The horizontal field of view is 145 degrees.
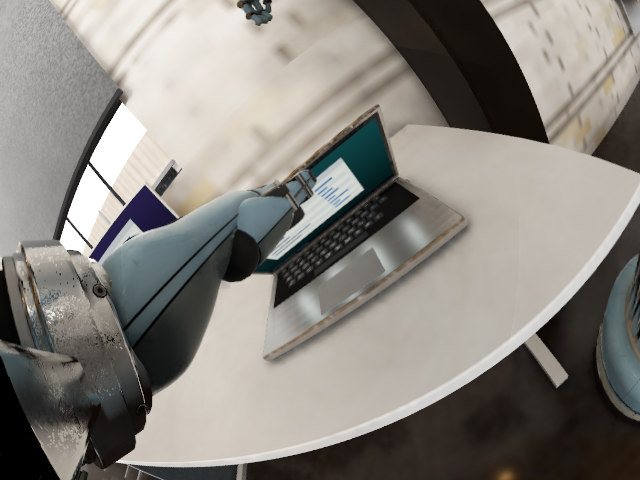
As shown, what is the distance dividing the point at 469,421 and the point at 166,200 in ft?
4.247

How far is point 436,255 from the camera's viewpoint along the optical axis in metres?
0.272

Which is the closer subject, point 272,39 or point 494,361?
point 494,361

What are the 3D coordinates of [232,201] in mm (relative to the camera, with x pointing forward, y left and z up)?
(118, 43, 19)

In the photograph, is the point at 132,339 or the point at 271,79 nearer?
the point at 132,339

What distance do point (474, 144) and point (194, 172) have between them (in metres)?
0.789

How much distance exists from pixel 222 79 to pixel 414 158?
0.606 meters

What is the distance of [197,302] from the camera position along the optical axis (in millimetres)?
65

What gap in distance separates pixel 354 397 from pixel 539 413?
0.768 metres

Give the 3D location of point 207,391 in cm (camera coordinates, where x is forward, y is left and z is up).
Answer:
(38.9, 21.4, -28.8)

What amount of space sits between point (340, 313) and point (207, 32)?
34.03 inches

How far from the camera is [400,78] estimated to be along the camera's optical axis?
25.94 inches

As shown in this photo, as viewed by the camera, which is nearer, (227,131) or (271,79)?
(271,79)

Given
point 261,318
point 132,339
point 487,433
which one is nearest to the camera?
point 132,339

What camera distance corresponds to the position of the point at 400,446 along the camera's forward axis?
0.673 meters

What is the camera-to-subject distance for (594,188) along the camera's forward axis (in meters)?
0.145

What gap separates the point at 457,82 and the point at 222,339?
2.803 ft

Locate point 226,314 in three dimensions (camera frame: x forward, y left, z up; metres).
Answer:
(0.610, 0.243, -0.194)

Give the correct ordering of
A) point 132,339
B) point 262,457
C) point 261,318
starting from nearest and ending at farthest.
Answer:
1. point 132,339
2. point 262,457
3. point 261,318

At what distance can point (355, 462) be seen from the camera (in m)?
0.717

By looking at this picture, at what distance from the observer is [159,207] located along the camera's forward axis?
0.648 m

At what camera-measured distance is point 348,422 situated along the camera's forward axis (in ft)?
0.623

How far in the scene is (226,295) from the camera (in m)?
0.727
